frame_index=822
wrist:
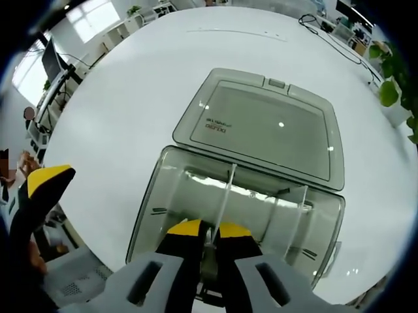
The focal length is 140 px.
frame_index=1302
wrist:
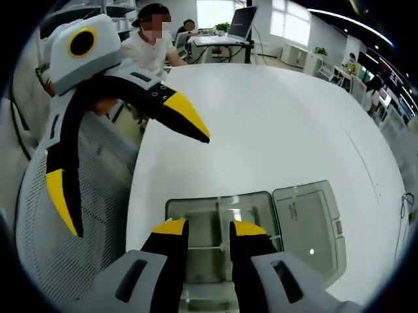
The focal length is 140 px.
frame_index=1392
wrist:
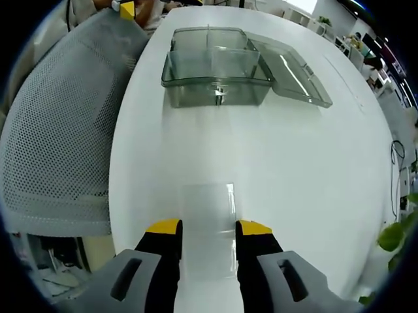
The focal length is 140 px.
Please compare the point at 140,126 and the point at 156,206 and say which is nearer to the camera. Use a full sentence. Of the point at 140,126 and the point at 156,206, the shallower in depth is the point at 156,206.
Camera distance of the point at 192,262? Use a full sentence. The point at 192,262 sits 0.108 meters from the camera.
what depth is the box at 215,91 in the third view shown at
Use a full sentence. Along the camera's viewing axis, the box at 215,91 in the third view shown is 0.128 meters out.
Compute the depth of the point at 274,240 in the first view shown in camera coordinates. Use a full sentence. The distance between the lens and the point at 274,240 in the first view shown is 0.109 meters.
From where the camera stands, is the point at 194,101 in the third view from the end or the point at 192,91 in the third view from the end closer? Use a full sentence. Of the point at 194,101 in the third view from the end and the point at 192,91 in the third view from the end, the lower depth value goes to the point at 194,101 in the third view from the end.
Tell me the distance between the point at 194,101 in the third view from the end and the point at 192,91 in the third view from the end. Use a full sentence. The direct distance between the point at 194,101 in the third view from the end and the point at 192,91 in the third view from the end works out to 0.064 meters.
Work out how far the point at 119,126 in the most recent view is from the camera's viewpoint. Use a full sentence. The point at 119,126 in the most recent view has a depth from the camera of 0.149 meters.
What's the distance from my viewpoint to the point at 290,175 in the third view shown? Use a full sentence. Along the camera's viewing axis, the point at 290,175 in the third view shown is 0.134 meters out.
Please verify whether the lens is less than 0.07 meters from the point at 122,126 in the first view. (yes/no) No
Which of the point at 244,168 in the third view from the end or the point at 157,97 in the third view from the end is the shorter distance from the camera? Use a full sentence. Between the point at 157,97 in the third view from the end and the point at 244,168 in the third view from the end, the nearer to the camera turns out to be the point at 244,168 in the third view from the end.
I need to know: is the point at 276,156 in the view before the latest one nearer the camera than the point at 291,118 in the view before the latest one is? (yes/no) Yes
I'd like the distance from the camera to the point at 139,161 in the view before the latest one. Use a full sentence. Seen from the camera, the point at 139,161 in the view before the latest one lies at a depth of 0.230 meters.
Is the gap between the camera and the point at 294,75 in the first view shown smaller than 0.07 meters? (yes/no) No
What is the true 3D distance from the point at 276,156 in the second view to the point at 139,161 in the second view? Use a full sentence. The point at 276,156 in the second view and the point at 139,161 in the second view are 0.246 meters apart.
